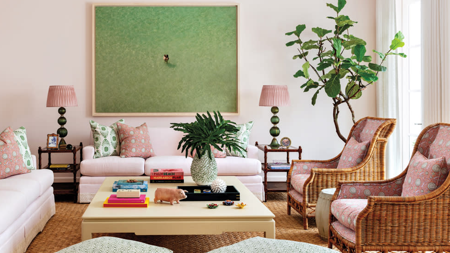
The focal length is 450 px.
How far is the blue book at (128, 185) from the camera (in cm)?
355.6
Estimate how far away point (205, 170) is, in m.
3.646
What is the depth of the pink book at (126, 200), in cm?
321.3
